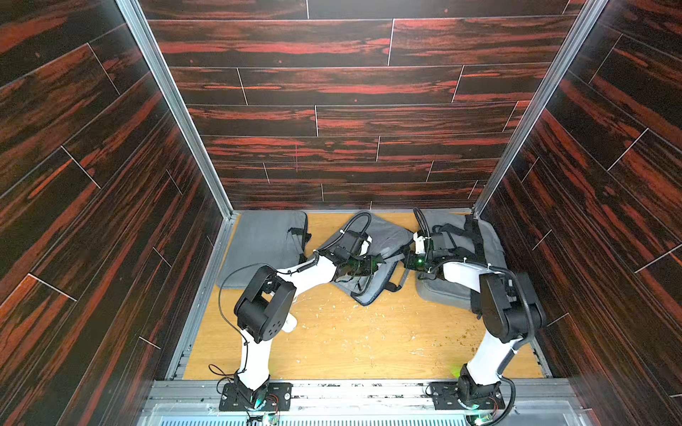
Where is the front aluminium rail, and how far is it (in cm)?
(318, 403), 74.9 cm
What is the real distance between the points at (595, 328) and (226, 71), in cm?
125.8
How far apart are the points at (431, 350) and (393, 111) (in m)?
0.800
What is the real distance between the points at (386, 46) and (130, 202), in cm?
81.8
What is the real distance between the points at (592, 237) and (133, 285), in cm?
122.2
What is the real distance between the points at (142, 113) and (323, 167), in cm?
58.5
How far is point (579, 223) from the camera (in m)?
0.721
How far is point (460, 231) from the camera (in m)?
1.070
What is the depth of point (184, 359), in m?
0.842
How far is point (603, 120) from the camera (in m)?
0.652
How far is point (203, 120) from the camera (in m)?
0.904
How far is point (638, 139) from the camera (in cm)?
57.7
